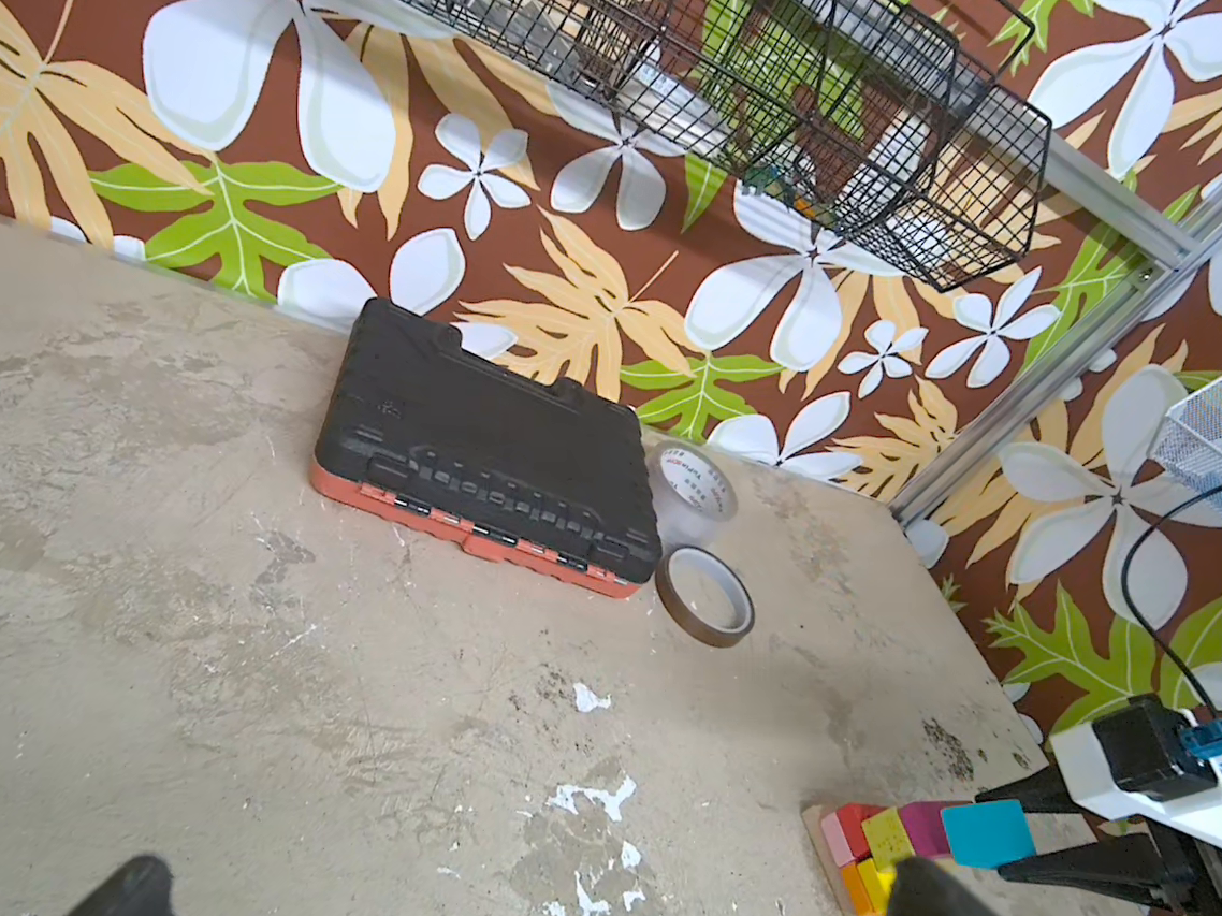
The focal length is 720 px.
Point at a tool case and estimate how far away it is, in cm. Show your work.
Location: (502, 462)
Opposite edges: (334, 389), (653, 515)
Apparent size = √((653 − 334)² + (515 − 389)²) = 343 px
Actual size ≈ 25.9 cm
Distance from the camera = focal length × actual size / apparent size = 720 × 25.9 / 343 = 54.4 cm
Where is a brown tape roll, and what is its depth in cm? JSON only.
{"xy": [723, 637], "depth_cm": 59.6}
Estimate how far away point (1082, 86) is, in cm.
63.9
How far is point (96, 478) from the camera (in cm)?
43.7
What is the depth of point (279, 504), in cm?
48.9
